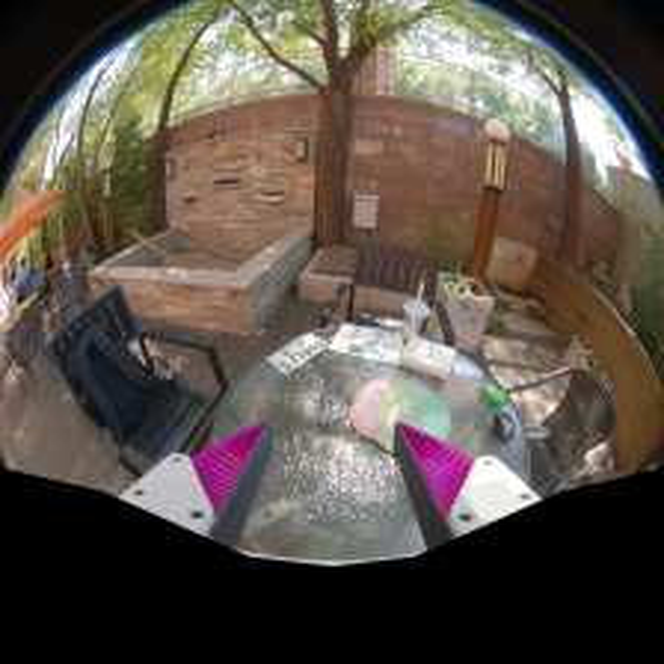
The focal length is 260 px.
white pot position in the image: column 466, row 306
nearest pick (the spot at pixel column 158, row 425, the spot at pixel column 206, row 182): the spot at pixel column 158, row 425
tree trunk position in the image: column 333, row 149
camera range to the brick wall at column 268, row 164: 2.83 meters
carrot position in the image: no carrot visible
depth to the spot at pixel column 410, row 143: 2.58 meters
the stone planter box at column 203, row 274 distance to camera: 1.92 meters
